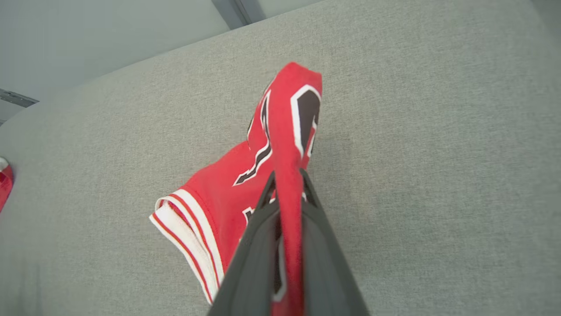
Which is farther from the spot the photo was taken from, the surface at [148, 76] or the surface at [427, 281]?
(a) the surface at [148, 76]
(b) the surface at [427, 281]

a

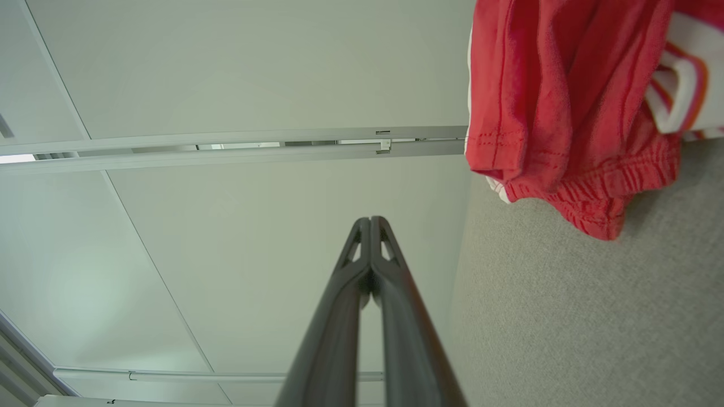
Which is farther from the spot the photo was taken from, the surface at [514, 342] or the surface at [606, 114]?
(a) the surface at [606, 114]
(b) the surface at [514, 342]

b

